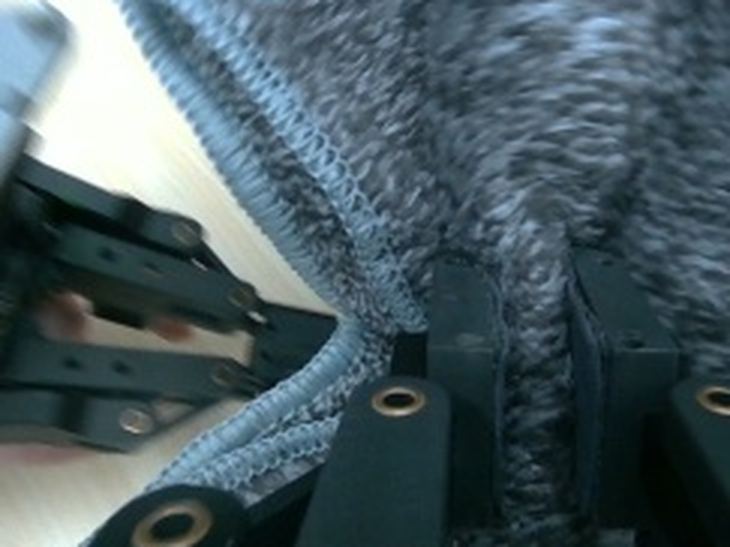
the depth at pixel (533, 166)? In cm, please. -> 9.2
Depth estimate for pixel (340, 461), please. In cm, please. -> 6.3
For this image, is pixel (109, 494) less than 34 cm away from the camera? -> yes
does pixel (184, 268) exceed 34 cm in distance from the camera -> no
Which is at less depth: pixel (28, 476) or pixel (67, 374)? -> pixel (67, 374)
